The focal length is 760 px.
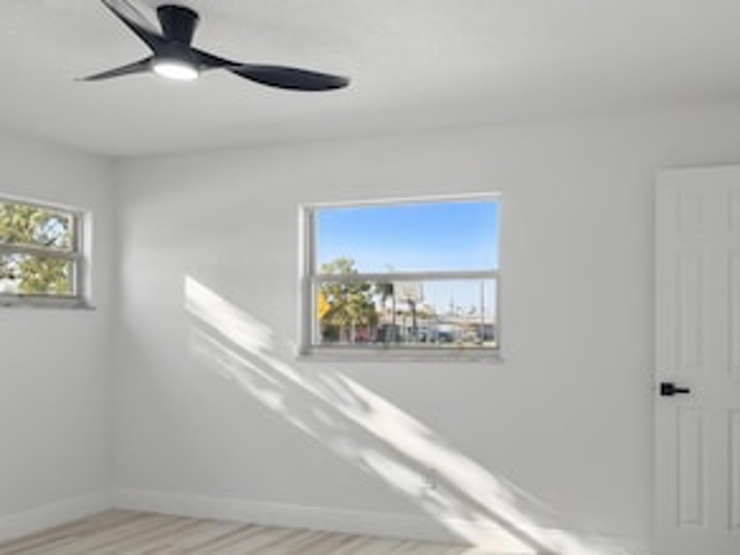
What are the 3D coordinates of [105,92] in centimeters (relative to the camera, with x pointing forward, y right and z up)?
(409, -130, 91)

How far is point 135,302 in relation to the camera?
541 centimetres

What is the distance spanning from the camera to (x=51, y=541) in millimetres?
4579

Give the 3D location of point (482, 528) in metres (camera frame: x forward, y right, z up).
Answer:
(4.21, 0.66, -1.44)

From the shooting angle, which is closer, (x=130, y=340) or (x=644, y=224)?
(x=644, y=224)

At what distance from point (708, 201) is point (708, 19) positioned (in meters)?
1.11

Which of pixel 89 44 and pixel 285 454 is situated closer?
pixel 89 44

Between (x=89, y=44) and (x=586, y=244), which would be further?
(x=586, y=244)

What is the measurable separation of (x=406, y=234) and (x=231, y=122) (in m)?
1.19

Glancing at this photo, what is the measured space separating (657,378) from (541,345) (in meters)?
0.68

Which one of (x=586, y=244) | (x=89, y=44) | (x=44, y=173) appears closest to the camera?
(x=89, y=44)

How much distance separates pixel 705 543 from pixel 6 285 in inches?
167

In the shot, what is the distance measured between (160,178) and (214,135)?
0.71m

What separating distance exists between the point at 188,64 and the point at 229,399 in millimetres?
2664

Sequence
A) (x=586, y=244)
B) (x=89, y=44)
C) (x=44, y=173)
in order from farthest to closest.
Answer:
(x=44, y=173) > (x=586, y=244) > (x=89, y=44)

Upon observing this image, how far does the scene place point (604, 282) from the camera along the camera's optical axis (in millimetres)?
4046

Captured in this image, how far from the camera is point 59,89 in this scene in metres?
4.08

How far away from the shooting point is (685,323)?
147 inches

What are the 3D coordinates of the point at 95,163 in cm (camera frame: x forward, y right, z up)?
(542, -180, 74)

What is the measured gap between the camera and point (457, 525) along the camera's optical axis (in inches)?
168

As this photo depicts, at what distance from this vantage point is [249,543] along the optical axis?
173 inches

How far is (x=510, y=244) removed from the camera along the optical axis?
431 centimetres

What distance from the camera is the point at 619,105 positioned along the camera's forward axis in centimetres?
397
